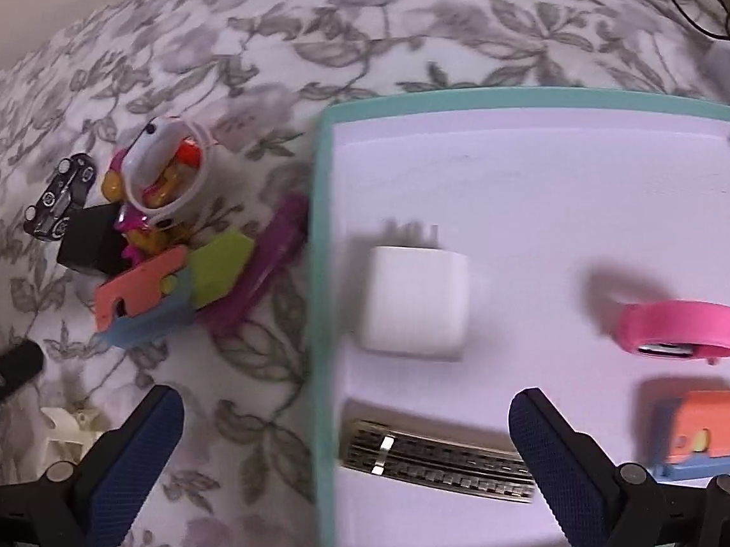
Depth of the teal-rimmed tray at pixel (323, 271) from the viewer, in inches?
About 6.4 in
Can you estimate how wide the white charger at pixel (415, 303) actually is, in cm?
About 4.1 cm
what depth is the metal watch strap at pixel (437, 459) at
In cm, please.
About 13.7 cm
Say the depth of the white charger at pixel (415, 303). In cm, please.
About 14.6 cm
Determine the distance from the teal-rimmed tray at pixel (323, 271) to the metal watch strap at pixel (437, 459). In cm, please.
About 8.9 cm
